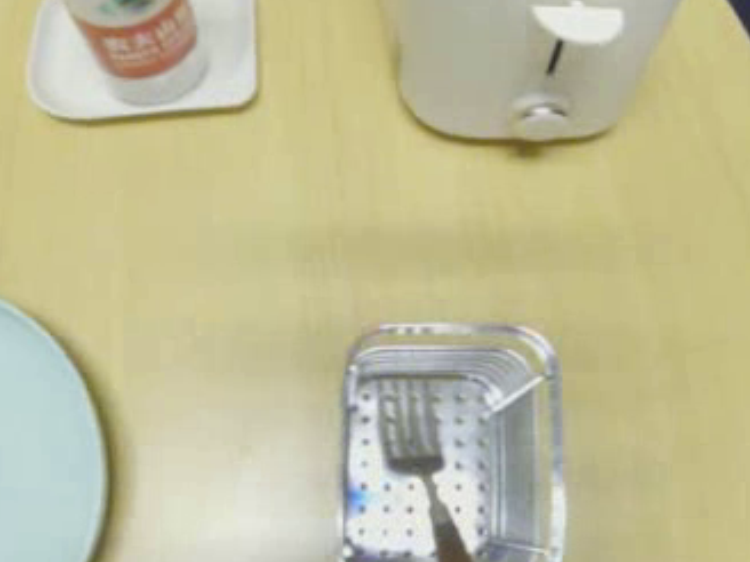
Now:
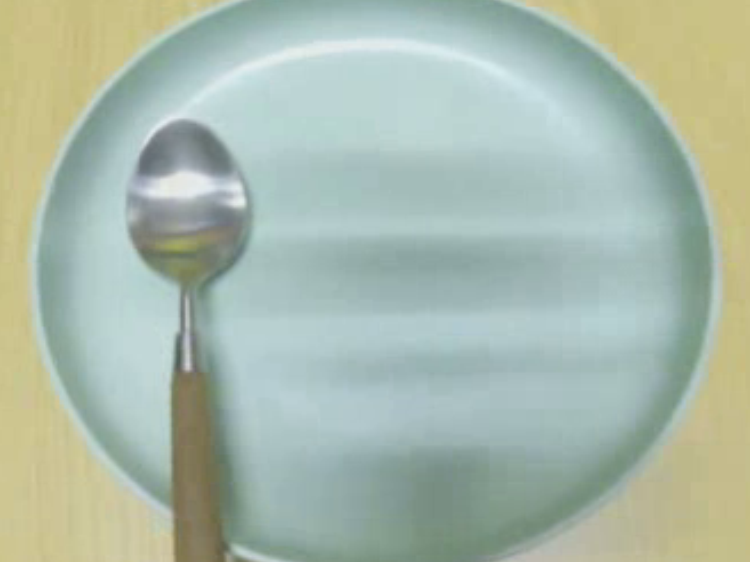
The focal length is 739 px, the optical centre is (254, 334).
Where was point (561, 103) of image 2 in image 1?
[53, 376]
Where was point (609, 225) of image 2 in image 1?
[70, 466]
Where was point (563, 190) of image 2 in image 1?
[45, 440]
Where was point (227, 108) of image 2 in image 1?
out of view
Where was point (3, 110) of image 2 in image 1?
out of view
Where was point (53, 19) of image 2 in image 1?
out of view
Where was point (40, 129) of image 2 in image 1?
out of view
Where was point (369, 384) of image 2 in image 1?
out of view
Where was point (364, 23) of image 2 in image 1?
out of view
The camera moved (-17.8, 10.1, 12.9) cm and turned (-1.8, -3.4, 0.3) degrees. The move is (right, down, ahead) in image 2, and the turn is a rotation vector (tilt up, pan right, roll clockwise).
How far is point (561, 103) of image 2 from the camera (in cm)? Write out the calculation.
In image 1: (53, 376)
Lens distortion: too large to triangulate
Depth by eye ~ 22.0 cm
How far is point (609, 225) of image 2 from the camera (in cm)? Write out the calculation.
In image 1: (70, 466)
Lens distortion: too large to triangulate
Depth by eye ~ 21.1 cm
